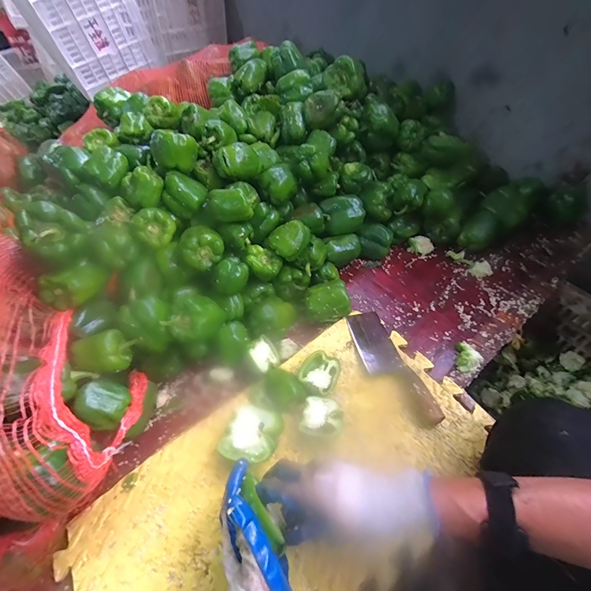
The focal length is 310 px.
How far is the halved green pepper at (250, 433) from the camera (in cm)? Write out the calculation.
Edge pixels: (254, 405), (234, 461)
True size ≈ 8.8 cm
Size in the image = √((254 - 234)² + (461 - 405)²) = 59 px
Distance from the camera = focal length × true size / size in the image = 310 × 8.8 / 59 = 46.2 cm
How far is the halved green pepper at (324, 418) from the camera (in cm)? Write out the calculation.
Edge pixels: (301, 416), (343, 416)
True size ≈ 6.3 cm
Size in the image = 343 - 301 = 42 px
Distance from the camera = focal length × true size / size in the image = 310 × 6.3 / 42 = 46.5 cm
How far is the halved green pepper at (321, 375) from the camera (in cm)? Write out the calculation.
Edge pixels: (332, 356), (312, 393)
True size ≈ 6.9 cm
Size in the image = √((332 - 312)² + (393 - 356)²) = 42 px
Distance from the camera = focal length × true size / size in the image = 310 × 6.9 / 42 = 50.9 cm
